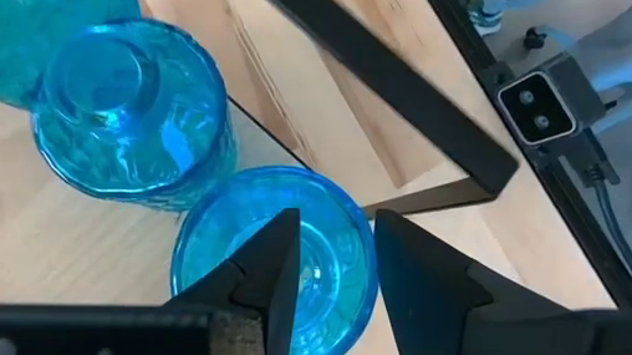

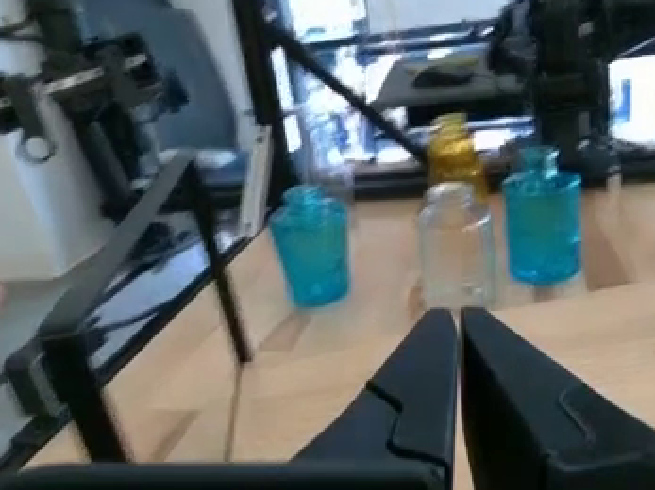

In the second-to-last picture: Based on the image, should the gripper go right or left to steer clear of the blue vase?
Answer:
right
